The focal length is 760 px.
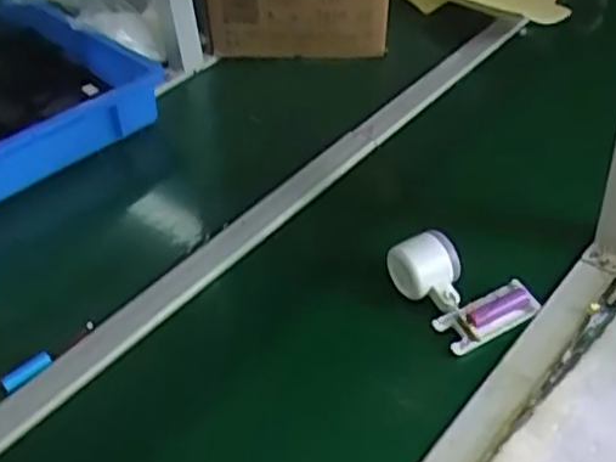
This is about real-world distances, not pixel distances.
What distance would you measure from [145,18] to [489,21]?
535mm

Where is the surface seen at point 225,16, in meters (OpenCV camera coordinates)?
(-0.122, -0.317, 1.123)

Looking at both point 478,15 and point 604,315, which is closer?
point 604,315

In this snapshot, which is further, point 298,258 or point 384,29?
point 384,29

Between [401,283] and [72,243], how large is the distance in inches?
17.47

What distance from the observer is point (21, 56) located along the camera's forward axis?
113.8cm

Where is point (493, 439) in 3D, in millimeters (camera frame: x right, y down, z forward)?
(158, 177, 640)

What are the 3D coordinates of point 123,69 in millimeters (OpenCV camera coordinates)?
(-258, -225, 1061)

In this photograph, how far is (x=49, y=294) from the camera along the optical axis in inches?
38.33

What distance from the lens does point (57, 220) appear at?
0.95m

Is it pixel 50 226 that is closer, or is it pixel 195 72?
pixel 50 226

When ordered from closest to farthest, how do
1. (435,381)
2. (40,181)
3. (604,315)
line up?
(604,315) → (435,381) → (40,181)

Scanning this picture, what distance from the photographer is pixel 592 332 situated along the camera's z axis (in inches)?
27.70

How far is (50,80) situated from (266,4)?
32.4 cm

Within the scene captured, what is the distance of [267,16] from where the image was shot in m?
1.11

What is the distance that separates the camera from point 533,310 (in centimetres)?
73.5

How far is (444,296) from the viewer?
2.418 feet

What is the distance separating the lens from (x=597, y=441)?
618 mm

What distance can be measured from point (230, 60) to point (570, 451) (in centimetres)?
75.1

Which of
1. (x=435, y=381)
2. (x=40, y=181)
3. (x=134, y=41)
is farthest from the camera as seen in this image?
(x=134, y=41)

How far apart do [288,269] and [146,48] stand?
0.49 m

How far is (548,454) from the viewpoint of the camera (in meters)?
0.61

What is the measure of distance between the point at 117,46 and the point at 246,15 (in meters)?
0.20
